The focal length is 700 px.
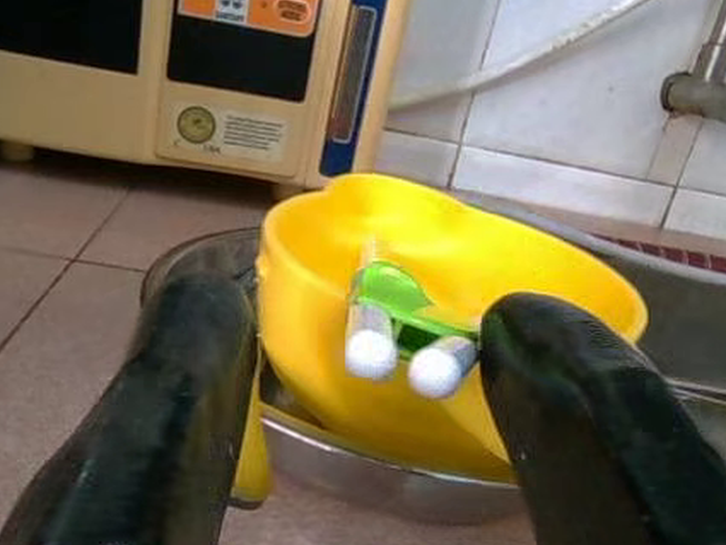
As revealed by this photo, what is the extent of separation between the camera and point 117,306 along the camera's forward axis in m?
0.25

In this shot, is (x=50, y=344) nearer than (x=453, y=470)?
No

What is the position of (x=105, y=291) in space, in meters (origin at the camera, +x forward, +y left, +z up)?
(0.256, 0.098, -0.007)

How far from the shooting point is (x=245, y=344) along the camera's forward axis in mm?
90

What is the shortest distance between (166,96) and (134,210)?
2.36 inches

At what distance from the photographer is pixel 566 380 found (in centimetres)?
7.8

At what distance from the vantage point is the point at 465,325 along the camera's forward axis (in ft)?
0.39

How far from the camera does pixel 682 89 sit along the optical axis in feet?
1.76

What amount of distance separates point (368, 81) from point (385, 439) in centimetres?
24.6

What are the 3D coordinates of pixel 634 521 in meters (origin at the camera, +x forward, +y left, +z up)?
(0.063, -0.024, -0.023)

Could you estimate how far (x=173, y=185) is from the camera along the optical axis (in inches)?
15.46

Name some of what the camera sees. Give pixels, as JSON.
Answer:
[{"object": "green training chopsticks", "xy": [395, 334]}]

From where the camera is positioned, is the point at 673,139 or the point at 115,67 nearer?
the point at 115,67

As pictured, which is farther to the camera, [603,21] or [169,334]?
[603,21]

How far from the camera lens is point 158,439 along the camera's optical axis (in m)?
0.06

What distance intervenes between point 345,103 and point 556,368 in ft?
0.99

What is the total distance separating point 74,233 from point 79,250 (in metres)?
0.02

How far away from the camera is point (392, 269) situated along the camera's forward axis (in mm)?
153
